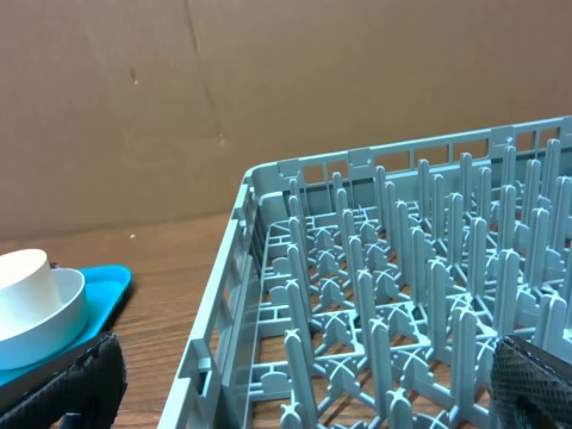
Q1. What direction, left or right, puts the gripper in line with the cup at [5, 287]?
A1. That's left.

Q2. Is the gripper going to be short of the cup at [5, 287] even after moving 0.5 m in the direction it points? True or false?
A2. False.

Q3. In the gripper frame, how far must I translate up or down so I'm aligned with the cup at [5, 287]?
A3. It's 0.134 m down.

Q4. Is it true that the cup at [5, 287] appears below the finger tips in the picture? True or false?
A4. False.

